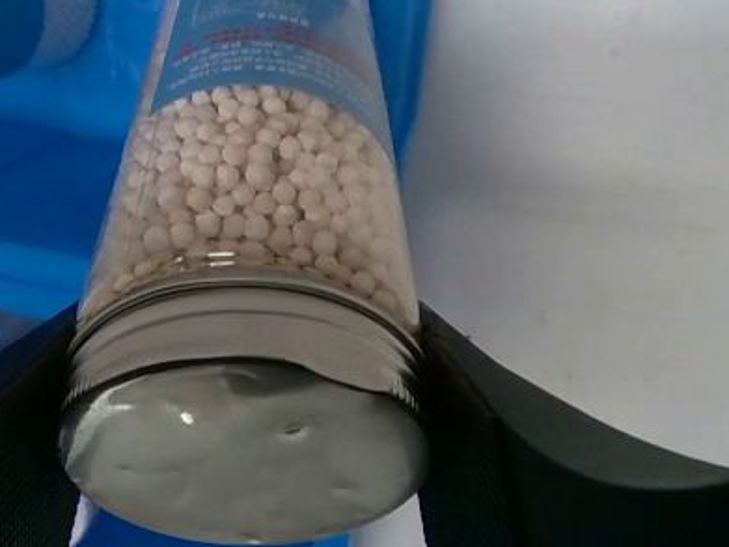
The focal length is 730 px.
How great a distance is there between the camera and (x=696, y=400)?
1.025 ft

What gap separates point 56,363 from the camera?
110 mm

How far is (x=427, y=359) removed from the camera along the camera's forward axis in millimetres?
121

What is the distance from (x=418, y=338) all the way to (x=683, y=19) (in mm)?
190

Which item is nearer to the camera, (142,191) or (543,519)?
(543,519)

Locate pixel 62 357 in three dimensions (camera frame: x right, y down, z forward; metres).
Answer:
(-0.048, 0.013, 0.112)

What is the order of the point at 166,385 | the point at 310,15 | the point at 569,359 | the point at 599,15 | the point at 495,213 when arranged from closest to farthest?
1. the point at 166,385
2. the point at 310,15
3. the point at 599,15
4. the point at 495,213
5. the point at 569,359

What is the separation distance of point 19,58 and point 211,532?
0.199 meters

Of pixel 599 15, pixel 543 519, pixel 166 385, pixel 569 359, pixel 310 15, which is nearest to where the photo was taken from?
pixel 543 519

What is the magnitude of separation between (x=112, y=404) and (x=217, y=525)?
1.15 inches

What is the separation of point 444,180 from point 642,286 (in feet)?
0.284

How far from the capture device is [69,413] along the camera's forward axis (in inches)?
3.90

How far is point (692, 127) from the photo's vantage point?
26.8cm

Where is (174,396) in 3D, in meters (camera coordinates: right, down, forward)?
(-0.025, 0.016, 0.094)

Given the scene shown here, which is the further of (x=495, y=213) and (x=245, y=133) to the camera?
(x=495, y=213)

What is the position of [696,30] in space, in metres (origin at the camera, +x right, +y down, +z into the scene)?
(0.112, -0.082, 0.254)

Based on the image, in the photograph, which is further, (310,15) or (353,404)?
(310,15)

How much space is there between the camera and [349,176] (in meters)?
0.129

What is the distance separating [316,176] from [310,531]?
2.26 inches

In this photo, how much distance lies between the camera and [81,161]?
277 millimetres

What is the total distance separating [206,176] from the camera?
120mm

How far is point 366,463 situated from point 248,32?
9.2 centimetres

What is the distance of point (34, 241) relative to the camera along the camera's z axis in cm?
21.1
